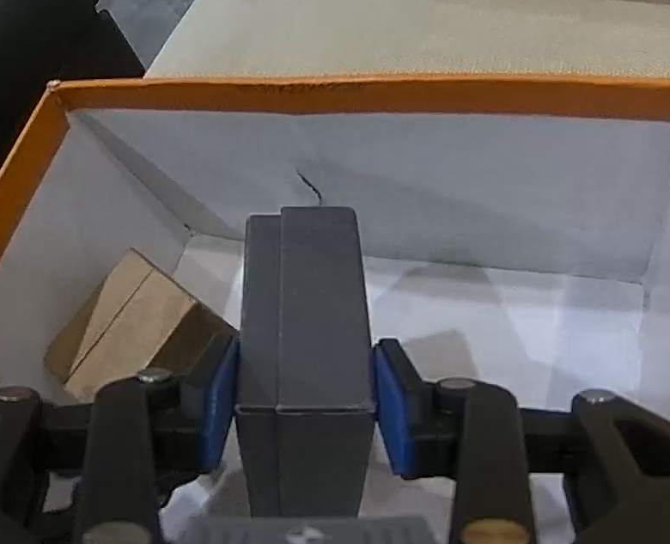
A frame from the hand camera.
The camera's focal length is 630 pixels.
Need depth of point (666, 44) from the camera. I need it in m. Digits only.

0.296

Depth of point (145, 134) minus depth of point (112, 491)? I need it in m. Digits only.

0.160

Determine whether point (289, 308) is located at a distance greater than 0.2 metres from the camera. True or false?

false

